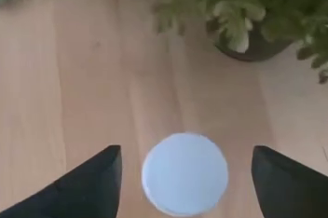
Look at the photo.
- Give me the in-plane correction for aiming the gripper at the pill bottle at column 184, row 173.
- right: 2mm, down: 13mm
- How far forward along the gripper's axis does the pill bottle at column 184, row 173 sit relative to the gripper's fingertips?
- 18mm
